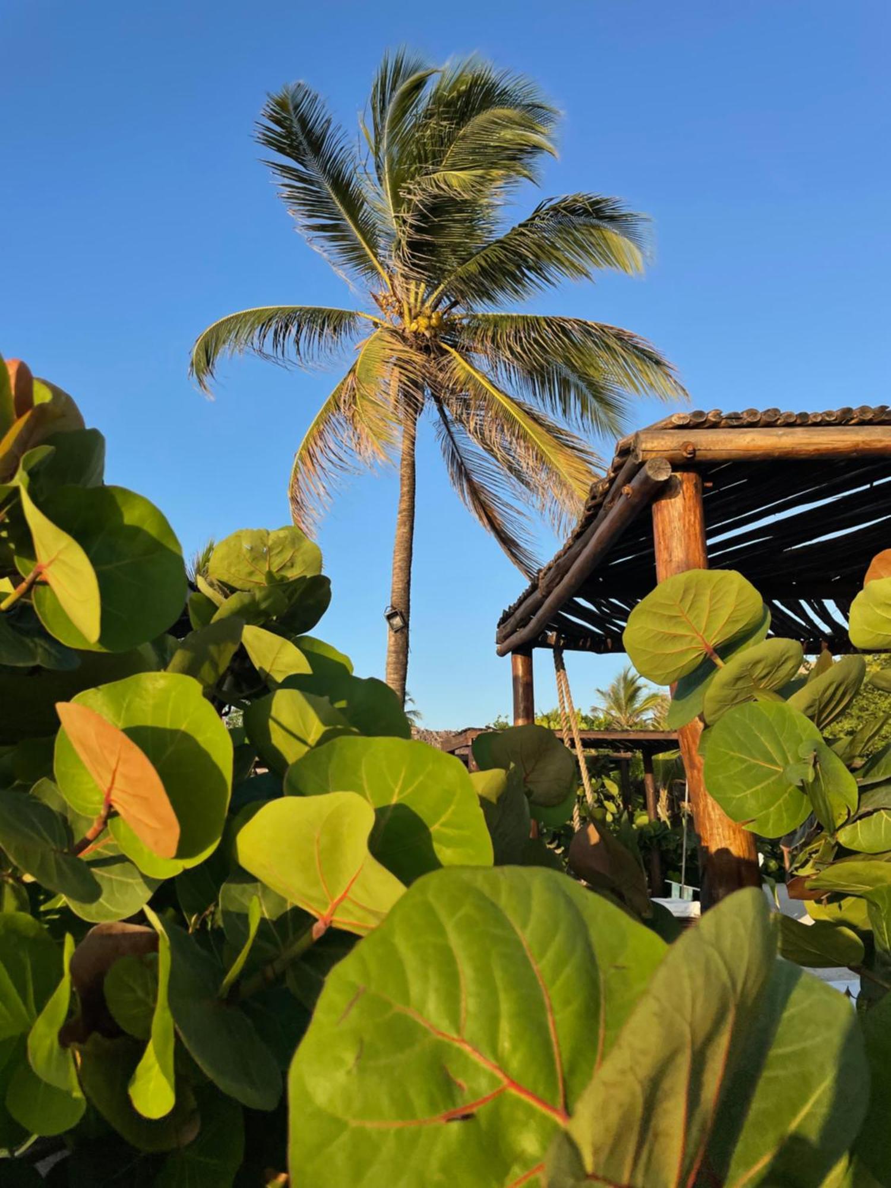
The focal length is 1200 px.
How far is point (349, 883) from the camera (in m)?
1.683
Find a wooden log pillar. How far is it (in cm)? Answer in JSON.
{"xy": [705, 812], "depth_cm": 444.1}
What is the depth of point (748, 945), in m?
1.577
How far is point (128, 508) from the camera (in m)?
1.806
